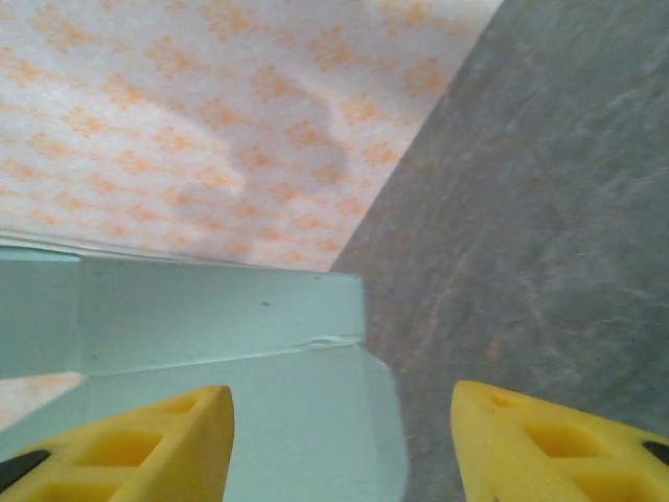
> How far back from the lens is the box seen at column 210, row 325, in centimetres? No need to be exact.
Approx. 17 centimetres.
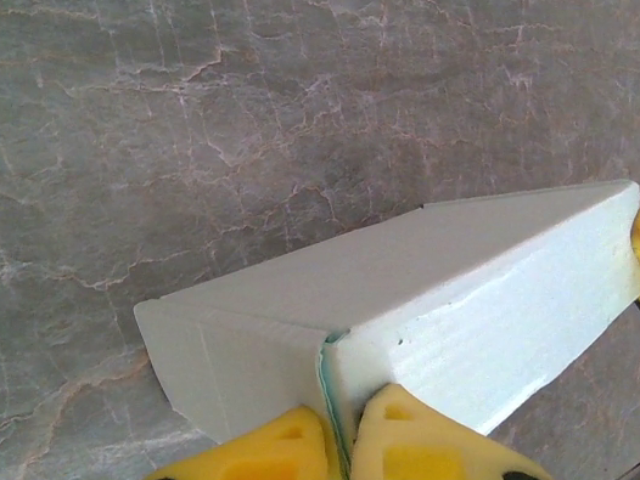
> How far back from the lens is the paper box seen at column 461, row 280, in centimetres? No need to be exact.
Approx. 11 centimetres.
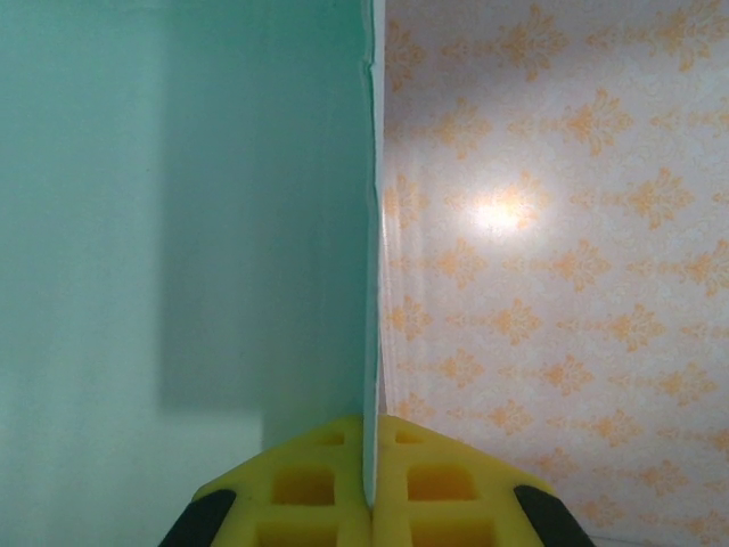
> How far back from the lens is the spot at pixel column 684, row 88, in centimetres? No need to be exact.
Approx. 38 centimetres.
